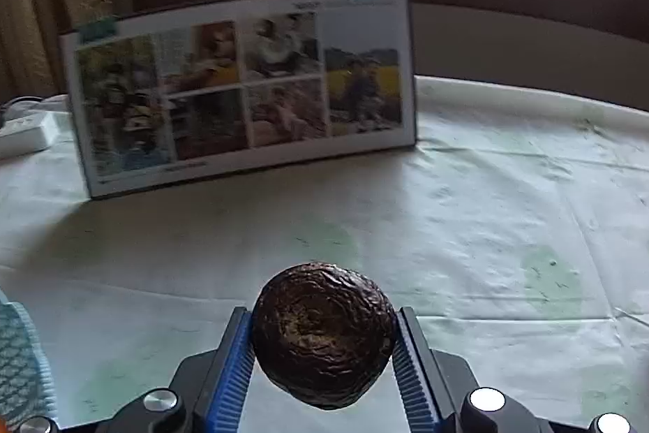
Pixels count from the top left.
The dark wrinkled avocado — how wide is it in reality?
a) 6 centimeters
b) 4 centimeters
b)
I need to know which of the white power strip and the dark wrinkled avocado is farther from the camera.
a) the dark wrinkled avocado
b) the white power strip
b)
